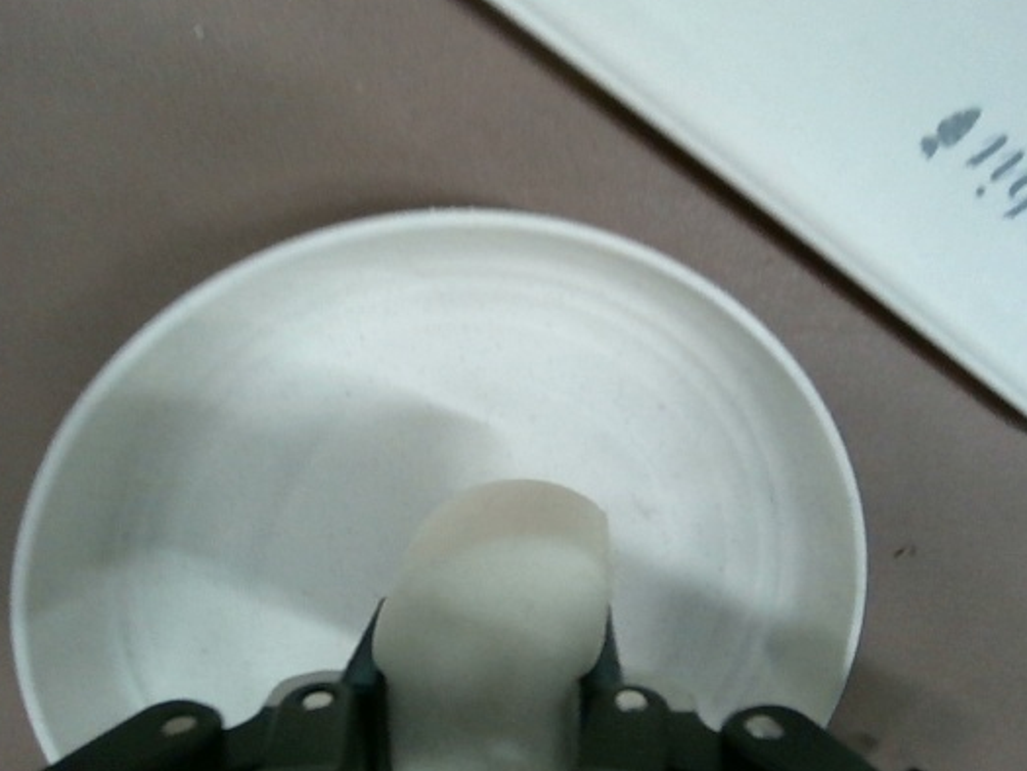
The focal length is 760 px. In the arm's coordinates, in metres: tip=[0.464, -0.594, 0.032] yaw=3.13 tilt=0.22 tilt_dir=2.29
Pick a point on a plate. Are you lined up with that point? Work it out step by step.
Plate: at (235, 486)
Spot straight below the gripper: (492, 672)
Error right in the image ≈ -0.055 m
Error up in the image ≈ 0.035 m
Image right, in the arm's axes = (cos(yaw), sin(yaw)) = (cos(3.13), sin(3.13)) = (-1.000, 0.012)
Image up, in the arm's axes = (-sin(yaw), cos(yaw)) = (-0.012, -1.000)
Move = error right × image right + error up × image up = -0.055 × (-1.000, 0.012) + 0.035 × (-0.012, -1.000) = (0.055, -0.036) m
Target = tip + move = (0.464, -0.594) + (0.055, -0.036) = (0.519, -0.630) m
Length of the move = √(0.055² + (-0.036)²) = 0.066 m
Lined up (within 0.02 m)? 0.066 ≥ 0.02, so no
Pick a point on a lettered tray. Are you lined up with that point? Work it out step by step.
Lettered tray: at (928, 85)
Spot straight below the gripper: (492, 672)
Error right in the image ≈ 0.111 m
Error up in the image ≈ 0.123 m
Image right, in the arm's axes = (cos(yaw), sin(yaw)) = (cos(3.13), sin(3.13)) = (-1.000, 0.012)
Image up, in the arm's axes = (-sin(yaw), cos(yaw)) = (-0.012, -1.000)
Move = error right × image right + error up × image up = 0.111 × (-1.000, 0.012) + 0.123 × (-0.012, -1.000) = (-0.112, -0.122) m
Target = tip + move = (0.464, -0.594) + (-0.112, -0.122) = (0.352, -0.716) m
Length of the move = √((-0.112)² + (-0.122)²) = 0.166 m
Lined up (within 0.02 m)? 0.166 ≥ 0.02, so no
